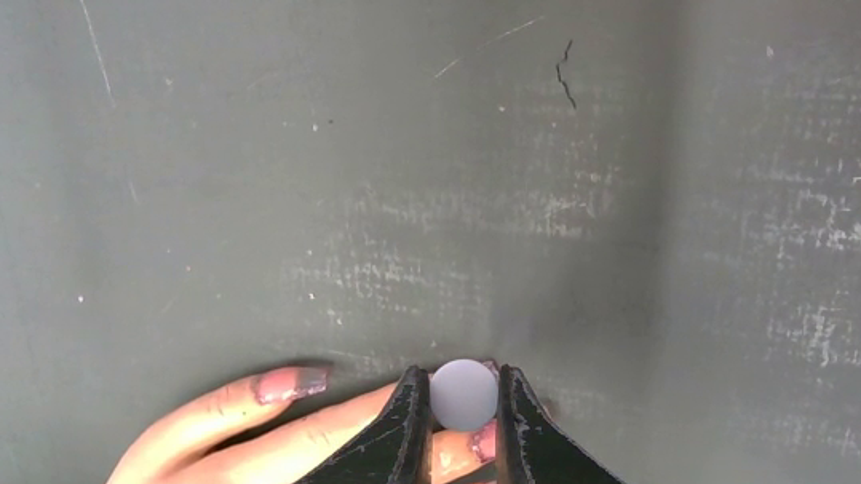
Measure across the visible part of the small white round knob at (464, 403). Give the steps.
Physical span ≈ 1.5 cm
Endpoints: (464, 360), (464, 430)
Apparent span = 430 - 360 = 70 px
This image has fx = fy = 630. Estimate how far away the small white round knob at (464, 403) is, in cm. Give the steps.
Depth = focal length * physical span / apparent span = 630 * 1.5 / 70 = 13.5 cm
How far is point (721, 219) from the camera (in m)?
0.154
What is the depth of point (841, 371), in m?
0.155
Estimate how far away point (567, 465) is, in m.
0.090
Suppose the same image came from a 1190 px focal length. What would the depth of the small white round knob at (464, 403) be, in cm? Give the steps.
Depth = focal length * physical span / apparent span = 1190 * 1.5 / 70 = 25.5 cm
